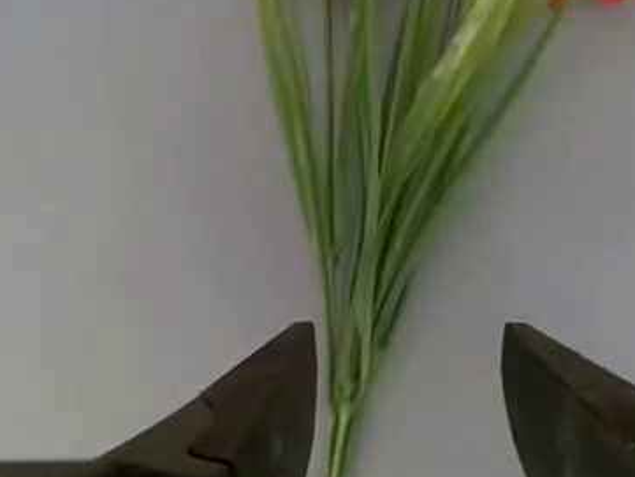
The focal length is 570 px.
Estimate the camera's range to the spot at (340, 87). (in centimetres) about 14.9 centimetres
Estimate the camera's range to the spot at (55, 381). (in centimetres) about 19.0 centimetres
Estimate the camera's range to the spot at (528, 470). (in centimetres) about 8.8 centimetres
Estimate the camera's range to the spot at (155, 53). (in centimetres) about 16.0 centimetres
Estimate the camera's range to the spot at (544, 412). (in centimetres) about 8.1 centimetres
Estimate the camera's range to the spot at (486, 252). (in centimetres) about 14.9 centimetres
